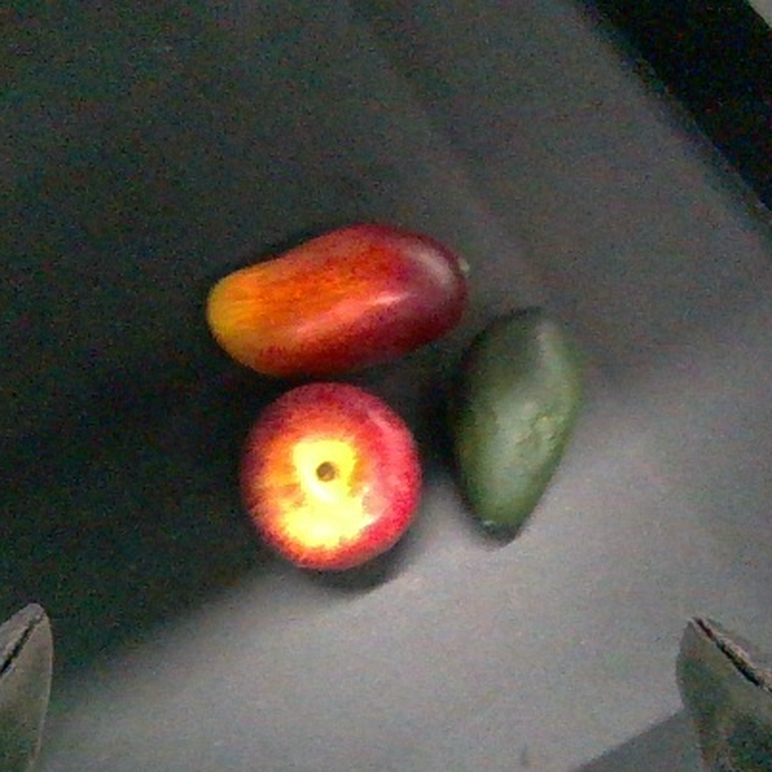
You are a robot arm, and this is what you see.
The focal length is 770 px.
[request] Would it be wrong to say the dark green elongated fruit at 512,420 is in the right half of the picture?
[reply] no
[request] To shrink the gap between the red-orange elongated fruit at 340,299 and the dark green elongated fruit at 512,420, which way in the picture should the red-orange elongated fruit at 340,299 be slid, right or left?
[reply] right
